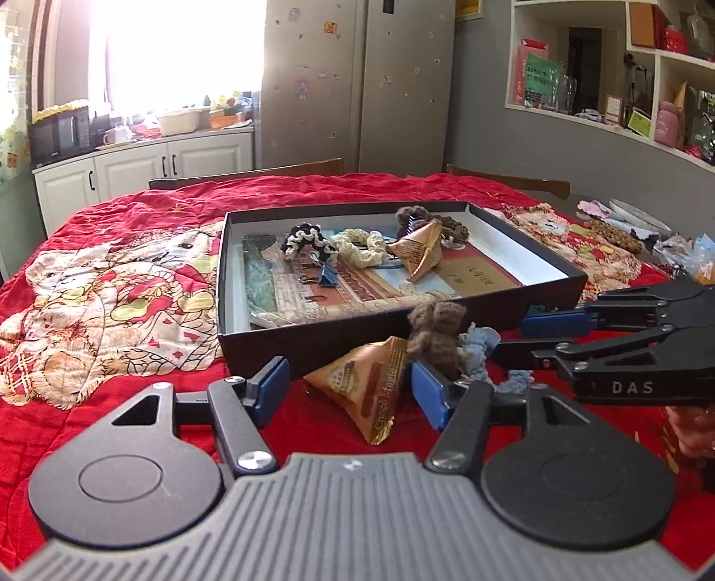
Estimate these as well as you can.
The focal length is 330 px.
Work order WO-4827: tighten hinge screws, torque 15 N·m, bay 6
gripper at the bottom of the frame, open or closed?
Open, jaws apart
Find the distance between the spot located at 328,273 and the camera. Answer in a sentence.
The range from the camera to the spot located at 328,273 is 0.291 metres.
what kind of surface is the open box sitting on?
It's on a surface covered with a patterned quilt.
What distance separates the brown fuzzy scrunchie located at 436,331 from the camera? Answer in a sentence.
In this image, the depth of the brown fuzzy scrunchie located at 436,331 is roughly 0.183 metres.
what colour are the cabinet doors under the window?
The cabinet doors are white.
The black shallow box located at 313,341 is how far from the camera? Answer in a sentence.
The z-distance from the camera to the black shallow box located at 313,341 is 0.192 metres.
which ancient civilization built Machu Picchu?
Machu Picchu was built by the Inca.
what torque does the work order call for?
The work order calls for 15 N·m.
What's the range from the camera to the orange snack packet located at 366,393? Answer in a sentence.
The photo places the orange snack packet located at 366,393 at a depth of 0.167 metres.
